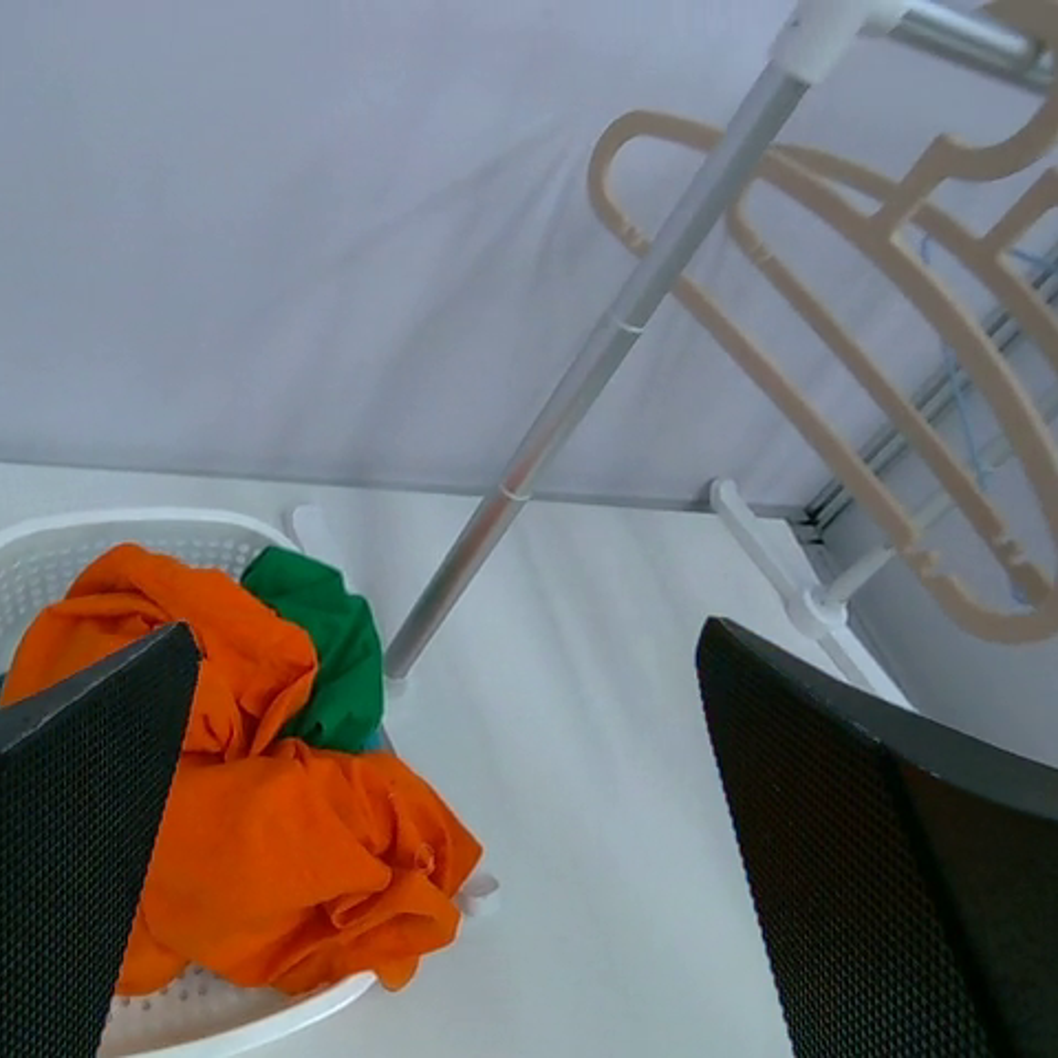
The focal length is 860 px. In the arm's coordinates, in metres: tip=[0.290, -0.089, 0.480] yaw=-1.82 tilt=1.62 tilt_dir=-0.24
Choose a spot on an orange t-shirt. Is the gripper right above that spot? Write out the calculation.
Orange t-shirt: at (245, 816)
Going straight down, the gripper lands: below the picture
Error right in the picture ≈ -0.003 m
Error up in the picture ≈ 0.111 m
Picture right, in the arm's axes = (cos(yaw), sin(yaw)) = (cos(-1.82), sin(-1.82)) = (-0.247, -0.969)
Picture up, in the arm's axes = (-sin(yaw), cos(yaw)) = (0.969, -0.247)
Move = error right × picture right + error up × picture up = -0.003 × (-0.247, -0.969) + 0.111 × (0.969, -0.247) = (0.108, -0.025) m
Goal = tip + move = (0.290, -0.089) + (0.108, -0.025) = (0.398, -0.114) m
Length of the move = √(0.108² + (-0.025)²) = 0.111 m
Lined up (within 0.02 m)? 0.111 ≥ 0.02, so no
